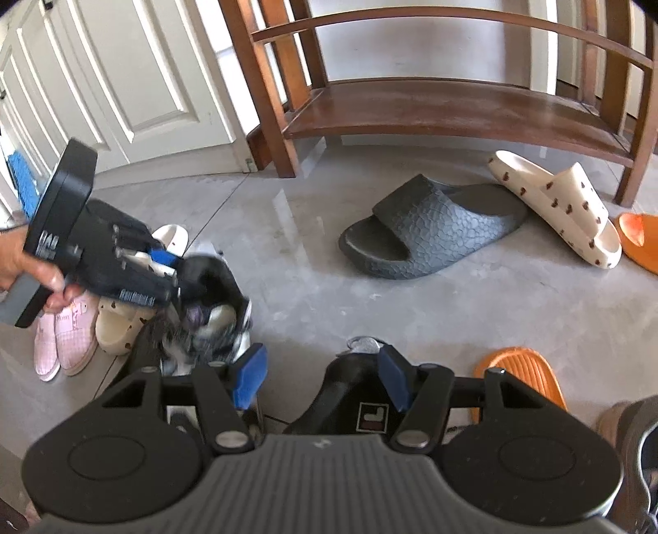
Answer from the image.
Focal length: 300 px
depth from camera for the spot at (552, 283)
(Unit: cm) 29.5 centimeters
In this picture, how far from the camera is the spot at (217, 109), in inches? 18.7 inches
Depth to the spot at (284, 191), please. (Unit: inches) 20.4 inches
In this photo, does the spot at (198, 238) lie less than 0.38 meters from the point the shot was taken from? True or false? false
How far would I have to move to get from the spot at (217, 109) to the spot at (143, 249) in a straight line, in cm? 36.1 centimeters
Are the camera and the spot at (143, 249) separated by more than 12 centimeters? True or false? true
